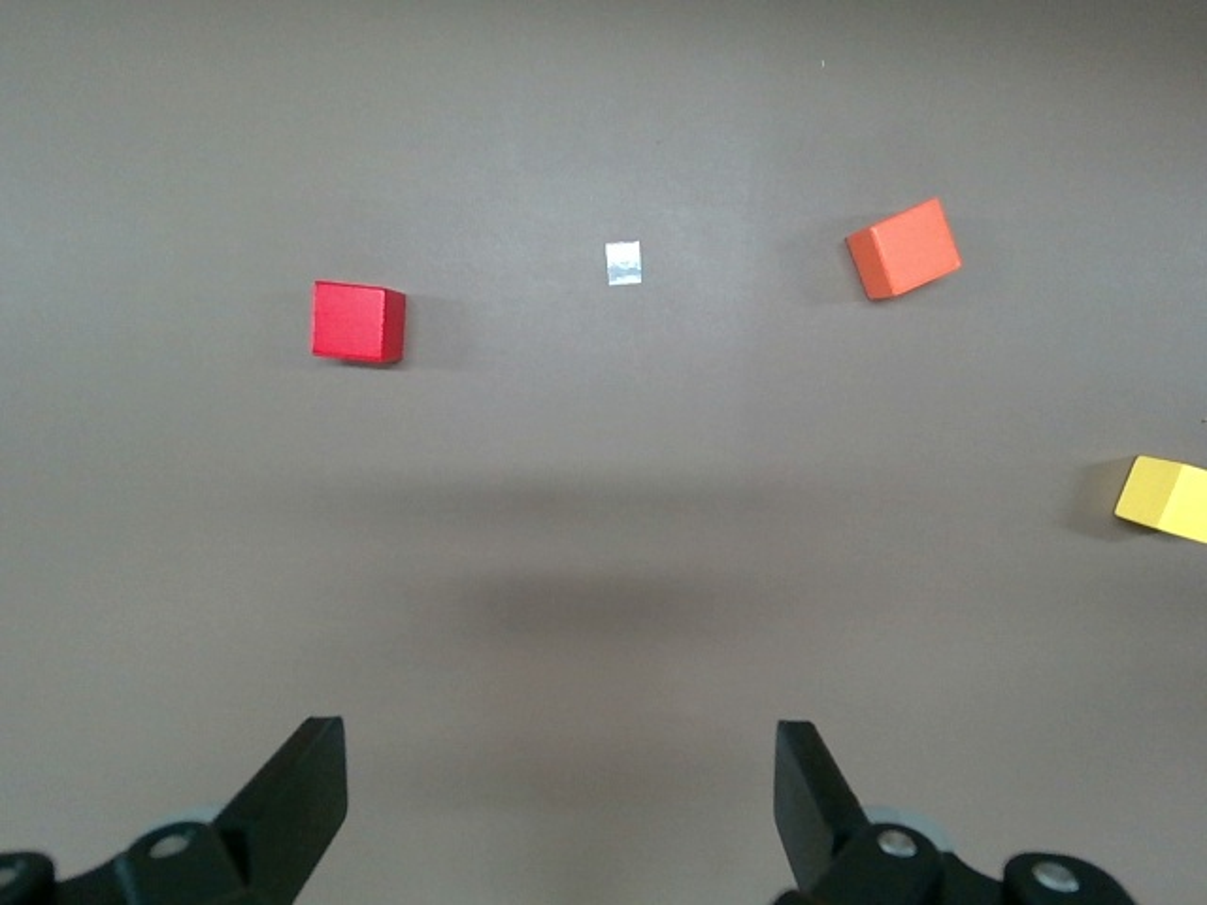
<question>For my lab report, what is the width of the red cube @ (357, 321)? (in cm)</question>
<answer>Maybe 6.2 centimetres.</answer>
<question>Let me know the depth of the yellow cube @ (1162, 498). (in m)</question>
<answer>Around 0.524 metres.</answer>
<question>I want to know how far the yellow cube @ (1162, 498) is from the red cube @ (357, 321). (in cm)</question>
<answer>I get 58.3 centimetres.</answer>
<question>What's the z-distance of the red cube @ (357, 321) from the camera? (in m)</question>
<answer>It's about 0.486 metres away.</answer>
